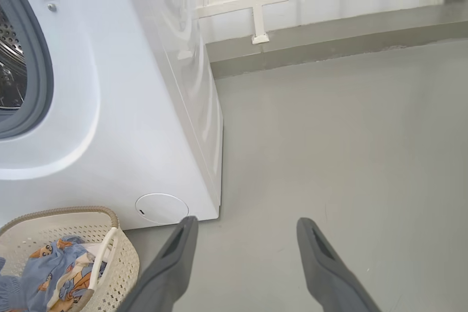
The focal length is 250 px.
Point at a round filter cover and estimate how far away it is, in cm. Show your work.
Position in the image: (161, 208)
Edge pixels: (135, 209), (188, 209)
Size in pixels = 188 - 135 = 53 px
True size ≈ 10.6 cm
Distance from the camera = focal length × true size / size in pixels = 250 × 10.6 / 53 = 50.0 cm
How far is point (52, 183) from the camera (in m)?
0.45
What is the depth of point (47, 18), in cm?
27.2
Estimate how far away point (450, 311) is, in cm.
36.1
